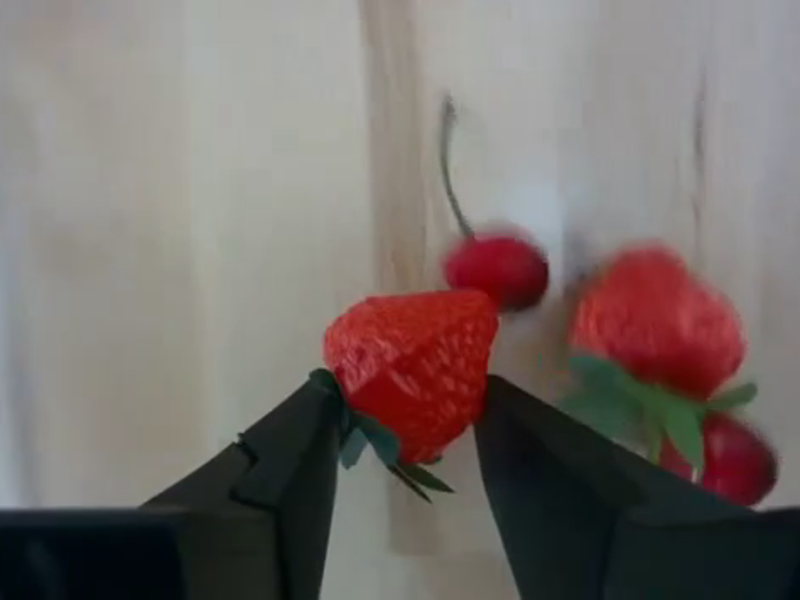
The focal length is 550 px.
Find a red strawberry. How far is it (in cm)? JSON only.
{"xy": [407, 346], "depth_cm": 9.7}
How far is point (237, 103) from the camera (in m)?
0.139
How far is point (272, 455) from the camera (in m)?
0.070
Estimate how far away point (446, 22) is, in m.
0.134
